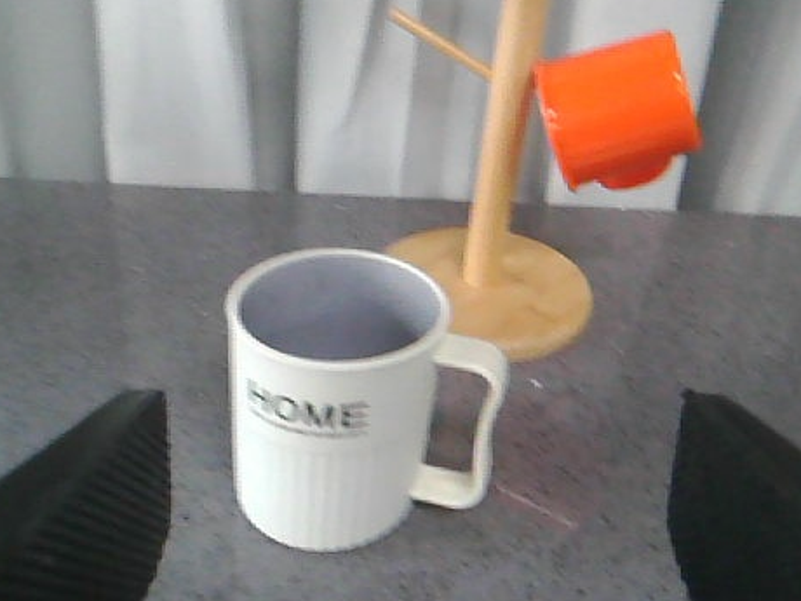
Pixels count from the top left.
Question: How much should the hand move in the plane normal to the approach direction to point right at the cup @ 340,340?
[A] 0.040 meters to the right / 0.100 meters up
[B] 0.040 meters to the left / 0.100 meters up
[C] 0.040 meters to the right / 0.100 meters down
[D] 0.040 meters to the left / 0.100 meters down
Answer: D

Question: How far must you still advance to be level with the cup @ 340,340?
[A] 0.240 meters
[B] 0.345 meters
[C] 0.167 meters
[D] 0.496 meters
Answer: A

